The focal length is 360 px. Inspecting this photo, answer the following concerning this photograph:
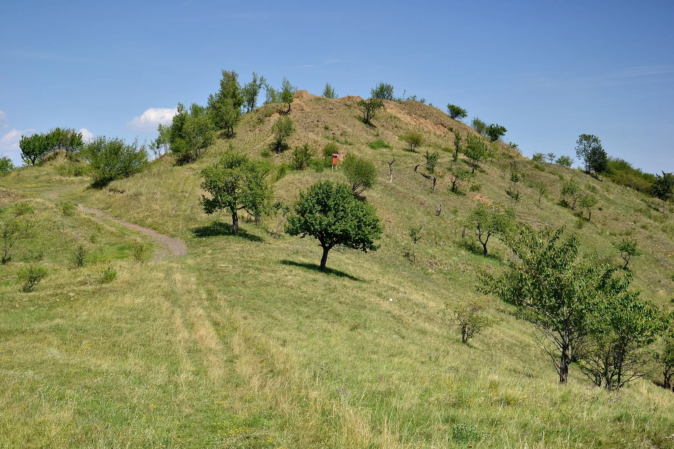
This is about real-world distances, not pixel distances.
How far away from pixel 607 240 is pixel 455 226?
1148 inches

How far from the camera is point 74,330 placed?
14.7 meters

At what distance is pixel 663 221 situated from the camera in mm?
73750

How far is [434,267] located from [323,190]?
2126 centimetres

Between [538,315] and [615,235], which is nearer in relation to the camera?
[538,315]

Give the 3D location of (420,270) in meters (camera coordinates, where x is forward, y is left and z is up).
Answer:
(46.38, -10.76, -5.88)

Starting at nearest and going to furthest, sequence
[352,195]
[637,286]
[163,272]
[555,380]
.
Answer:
[555,380], [163,272], [352,195], [637,286]

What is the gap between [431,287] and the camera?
1543 inches

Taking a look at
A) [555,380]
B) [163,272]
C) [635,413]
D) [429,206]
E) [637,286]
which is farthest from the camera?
[429,206]

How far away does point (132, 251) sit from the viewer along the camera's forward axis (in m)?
32.4

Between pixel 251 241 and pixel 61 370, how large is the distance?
30.1 m

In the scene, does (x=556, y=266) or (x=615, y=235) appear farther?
(x=615, y=235)

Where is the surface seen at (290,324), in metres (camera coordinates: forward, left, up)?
(18.81, 2.44, -5.20)

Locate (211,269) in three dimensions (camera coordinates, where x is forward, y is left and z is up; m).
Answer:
(29.67, 10.35, -3.68)

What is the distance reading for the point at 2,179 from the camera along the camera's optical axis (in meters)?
62.5

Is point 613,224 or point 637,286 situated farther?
point 613,224

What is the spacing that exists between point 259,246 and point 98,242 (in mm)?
15449

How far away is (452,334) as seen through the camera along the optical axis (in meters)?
24.9

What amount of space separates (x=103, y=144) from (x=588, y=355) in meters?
74.8

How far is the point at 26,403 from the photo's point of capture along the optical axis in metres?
7.97

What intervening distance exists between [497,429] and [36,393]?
1070 centimetres

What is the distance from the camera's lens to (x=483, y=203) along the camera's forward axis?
67312 mm

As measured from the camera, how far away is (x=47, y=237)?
33625 millimetres
